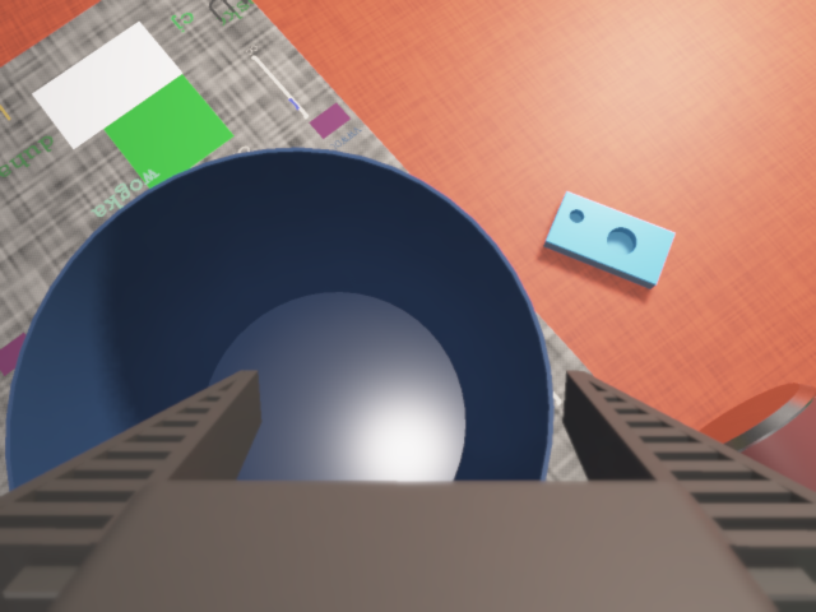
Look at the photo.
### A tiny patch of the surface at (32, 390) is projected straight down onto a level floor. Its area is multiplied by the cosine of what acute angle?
About 90 degrees.

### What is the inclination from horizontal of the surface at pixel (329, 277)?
About 65 degrees.

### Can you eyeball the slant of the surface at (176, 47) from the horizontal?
About 0 degrees.

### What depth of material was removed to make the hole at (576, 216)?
About 0.6 cm.

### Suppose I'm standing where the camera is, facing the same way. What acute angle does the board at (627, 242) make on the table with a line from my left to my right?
About 24 degrees.

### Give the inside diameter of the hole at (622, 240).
About 1.6 cm.

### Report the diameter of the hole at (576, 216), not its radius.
About 0.8 cm.

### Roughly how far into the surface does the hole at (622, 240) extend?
About 0.7 cm.

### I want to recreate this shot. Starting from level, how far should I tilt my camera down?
About 75 degrees.

